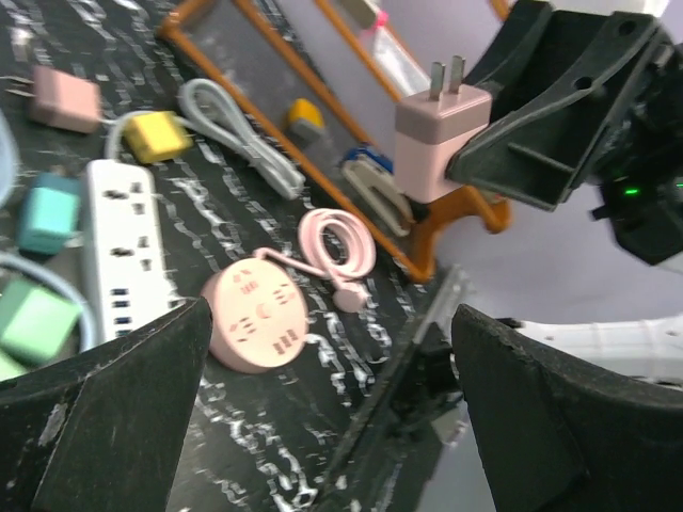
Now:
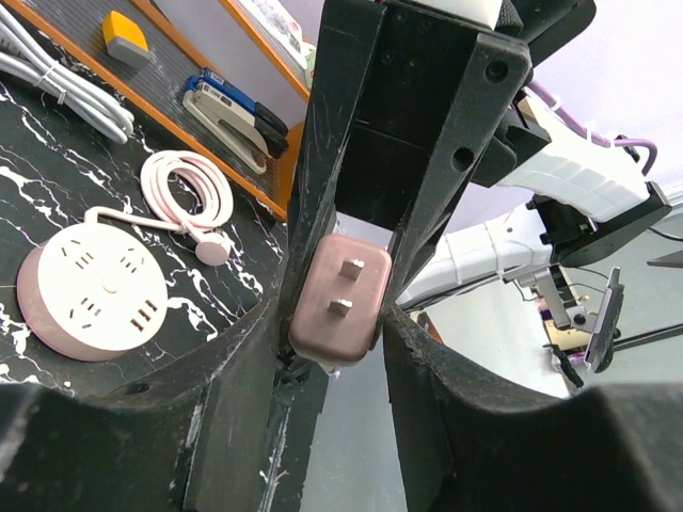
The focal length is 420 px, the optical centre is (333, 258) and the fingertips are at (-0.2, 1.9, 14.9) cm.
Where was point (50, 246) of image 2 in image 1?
[226, 273]
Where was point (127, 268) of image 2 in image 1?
[278, 300]
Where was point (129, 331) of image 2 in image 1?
[272, 352]
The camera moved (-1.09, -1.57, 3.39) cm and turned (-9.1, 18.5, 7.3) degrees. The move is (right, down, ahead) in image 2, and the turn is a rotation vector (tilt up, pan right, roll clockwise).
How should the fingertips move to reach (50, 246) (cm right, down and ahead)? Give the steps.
In image 1: (226, 273)
Lens distortion: small
Without the rotation = (226, 273) rotated by (9.1, -18.5, -7.3) degrees = (60, 228)
Shift in y = 228 − 246 = -18 px
Pixels from centre = 228 − 258 = -30 px
Depth = (focal length × move down − pixels from centre × move ahead) ÷ shift = (420 × (-1.57) − (-30) × 3.39) ÷ (-18) = (-659.4 − (-101.7)) ÷ (-18) = -557.7 ÷ (-18) = 31.0 cm
Right of the camera ≈ -21.2 cm
Down from the camera ≈ -0.9 cm
From the fingertips = (right, down, depth) − fingertips = (-21.2, -0.9, 31.0) − (-0.2, 1.9, 14.9) = (-21.0, -2.8, 16.1) cm
Is that point where the fingertips would close? no
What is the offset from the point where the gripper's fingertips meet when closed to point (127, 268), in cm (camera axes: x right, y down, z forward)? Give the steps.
In image 1: (278, 300)
Lens distortion: small
Without the rotation = (278, 300) rotated by (9.1, -18.5, -7.3) degrees = (131, 250)
Shift in y = 250 − 268 = -18 px
Pixels from centre = 250 − 258 = -8 px
Depth = (focal length × move down − pixels from centre × move ahead) ÷ shift = (420 × (-1.57) − (-8) × 3.39) ÷ (-18) = (-659.4 − (-27.12)) ÷ (-18) = -632.28 ÷ (-18) = 35.1 cm
Right of the camera ≈ -17.4 cm
Down from the camera ≈ 0.8 cm
From the fingertips = (right, down, depth) − fingertips = (-17.4, 0.8, 35.1) − (-0.2, 1.9, 14.9) = (-17.2, -1.1, 20.2) cm
Is that point where the fingertips would close? no
